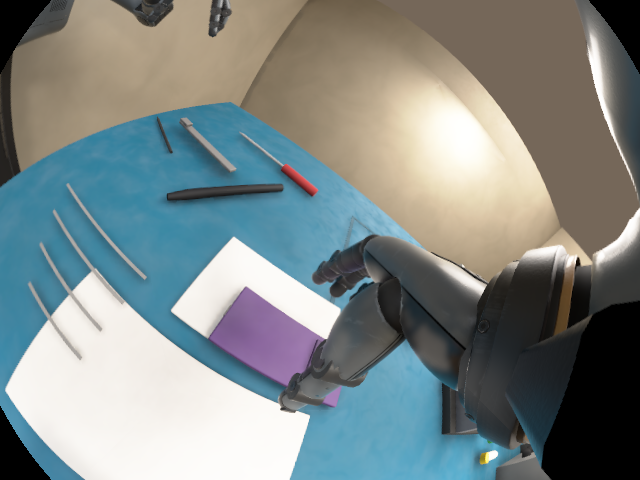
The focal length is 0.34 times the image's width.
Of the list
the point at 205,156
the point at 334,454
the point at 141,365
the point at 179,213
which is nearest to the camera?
the point at 141,365

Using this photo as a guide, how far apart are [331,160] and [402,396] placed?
79.19 inches

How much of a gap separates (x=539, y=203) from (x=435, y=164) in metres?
1.456

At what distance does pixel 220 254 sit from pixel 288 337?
12.5cm

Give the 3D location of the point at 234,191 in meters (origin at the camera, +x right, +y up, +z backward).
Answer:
(-0.131, 0.074, -0.309)

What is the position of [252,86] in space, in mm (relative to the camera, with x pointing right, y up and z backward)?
(-667, 1516, -1700)

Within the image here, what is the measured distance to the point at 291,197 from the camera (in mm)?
409

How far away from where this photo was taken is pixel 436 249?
2.248 metres

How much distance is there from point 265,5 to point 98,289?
185.1cm

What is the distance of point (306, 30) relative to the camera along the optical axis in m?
1.289

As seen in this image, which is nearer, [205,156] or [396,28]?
[205,156]

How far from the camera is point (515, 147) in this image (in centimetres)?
136.4

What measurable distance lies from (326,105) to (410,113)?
0.752 metres

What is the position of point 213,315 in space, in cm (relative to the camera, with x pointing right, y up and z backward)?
(-10.8, -7.6, -19.2)

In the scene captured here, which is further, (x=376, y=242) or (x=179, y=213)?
(x=179, y=213)

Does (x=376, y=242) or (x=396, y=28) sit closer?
(x=376, y=242)

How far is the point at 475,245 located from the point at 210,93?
302.4 cm

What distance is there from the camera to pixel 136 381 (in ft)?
0.350

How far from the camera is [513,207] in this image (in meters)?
1.688

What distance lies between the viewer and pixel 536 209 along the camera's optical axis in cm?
158.2

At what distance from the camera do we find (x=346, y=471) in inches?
5.61

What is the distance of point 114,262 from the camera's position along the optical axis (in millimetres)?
153

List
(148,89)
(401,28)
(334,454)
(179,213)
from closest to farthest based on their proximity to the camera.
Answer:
(334,454)
(179,213)
(148,89)
(401,28)
